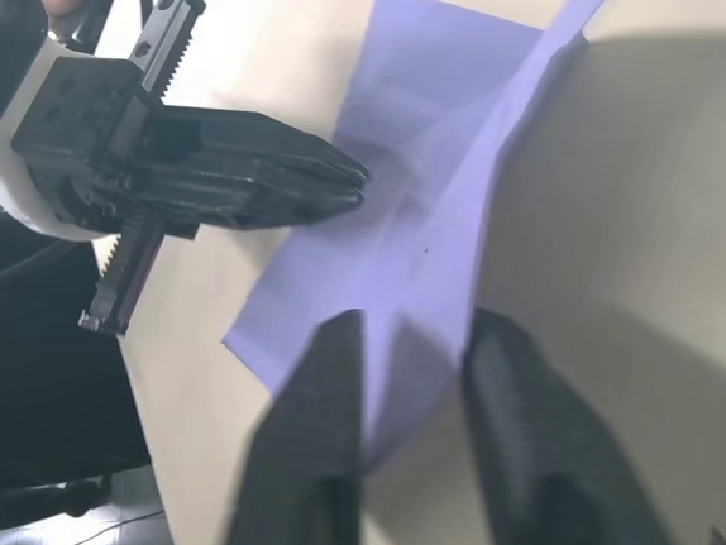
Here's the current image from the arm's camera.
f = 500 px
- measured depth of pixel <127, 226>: 0.15 meters
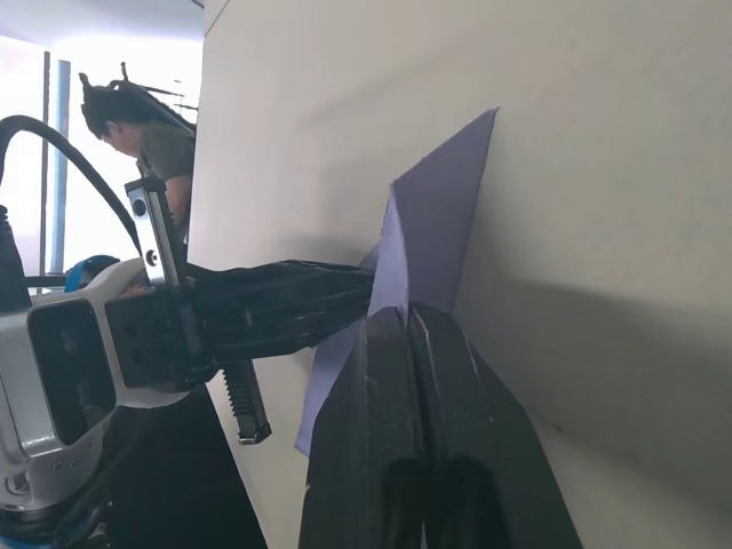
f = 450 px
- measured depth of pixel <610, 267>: 0.08 meters
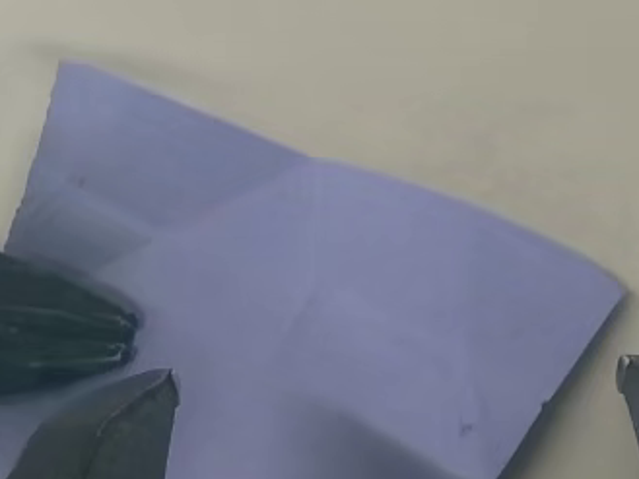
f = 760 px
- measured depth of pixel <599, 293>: 0.11 meters
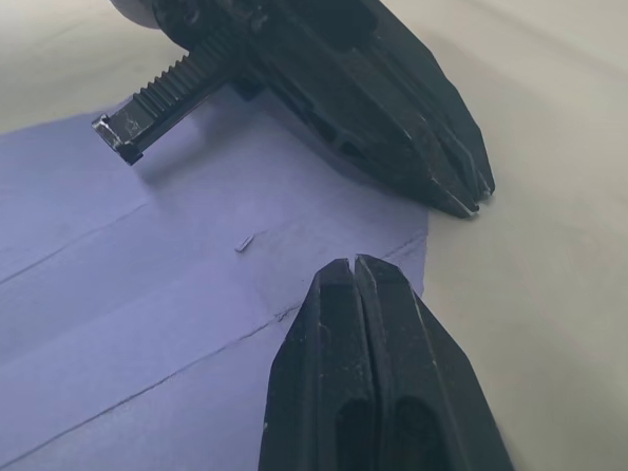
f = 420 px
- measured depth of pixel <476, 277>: 0.10 meters
